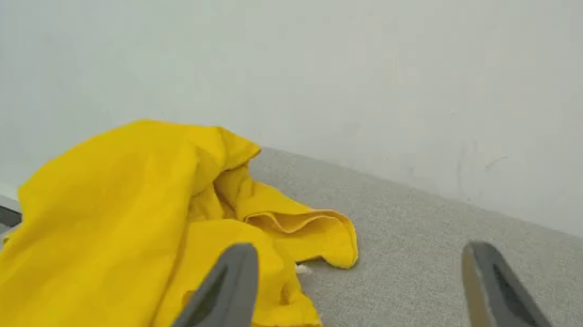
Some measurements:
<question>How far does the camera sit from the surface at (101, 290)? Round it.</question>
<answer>approx. 30 cm</answer>
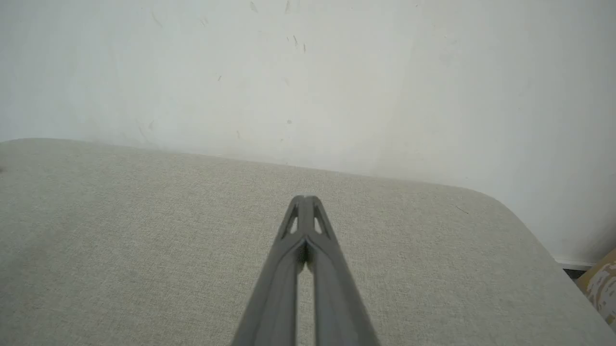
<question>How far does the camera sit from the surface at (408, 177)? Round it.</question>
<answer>approx. 58 cm</answer>
